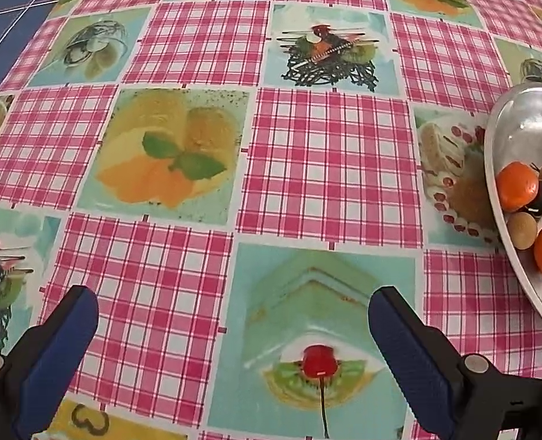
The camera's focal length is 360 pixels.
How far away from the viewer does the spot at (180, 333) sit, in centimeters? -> 20.0 cm
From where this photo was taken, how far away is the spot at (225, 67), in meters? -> 0.282 m
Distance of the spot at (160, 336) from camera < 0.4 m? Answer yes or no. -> yes
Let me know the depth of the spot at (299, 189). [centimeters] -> 23.7 cm
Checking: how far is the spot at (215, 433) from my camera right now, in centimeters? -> 17.6 cm
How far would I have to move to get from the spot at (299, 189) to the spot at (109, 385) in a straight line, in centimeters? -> 17.7 cm
